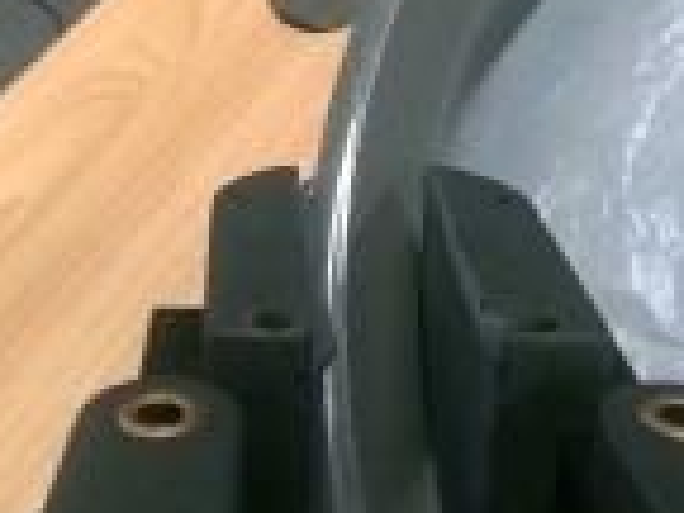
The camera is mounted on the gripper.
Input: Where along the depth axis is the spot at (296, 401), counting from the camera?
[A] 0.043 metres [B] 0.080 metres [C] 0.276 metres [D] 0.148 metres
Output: B
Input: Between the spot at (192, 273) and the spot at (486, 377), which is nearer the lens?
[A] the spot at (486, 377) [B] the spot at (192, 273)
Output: A
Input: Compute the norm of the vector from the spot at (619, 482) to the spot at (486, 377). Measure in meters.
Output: 0.013 metres
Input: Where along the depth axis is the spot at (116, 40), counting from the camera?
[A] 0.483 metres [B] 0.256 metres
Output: A
